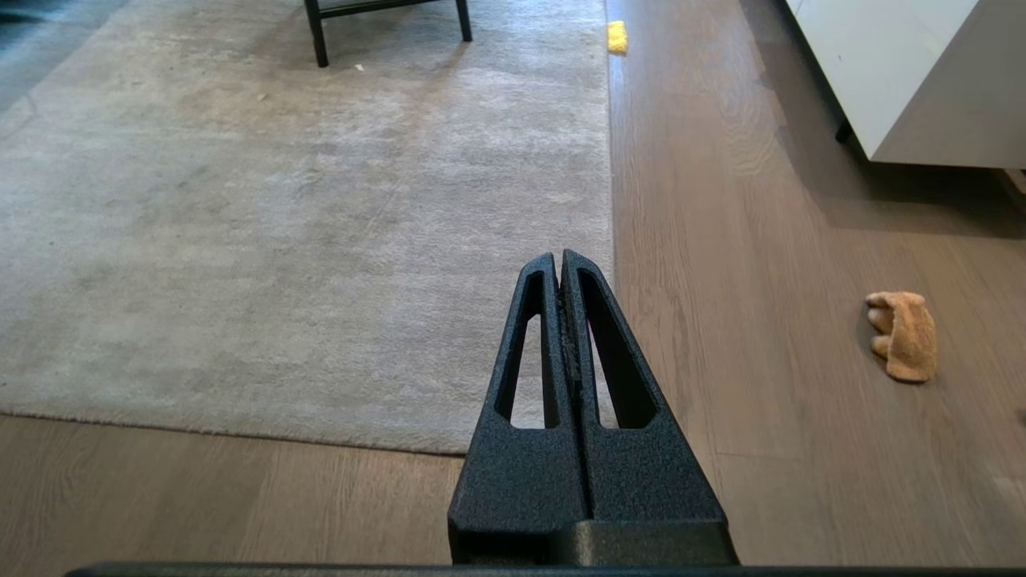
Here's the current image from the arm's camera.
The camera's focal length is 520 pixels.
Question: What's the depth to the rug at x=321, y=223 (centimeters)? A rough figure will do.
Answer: 101 cm

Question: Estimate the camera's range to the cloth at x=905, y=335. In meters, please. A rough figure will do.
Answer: 0.79 m

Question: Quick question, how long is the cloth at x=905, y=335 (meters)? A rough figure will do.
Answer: 0.14 m

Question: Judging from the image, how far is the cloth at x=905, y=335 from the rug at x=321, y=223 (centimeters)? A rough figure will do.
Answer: 102 cm

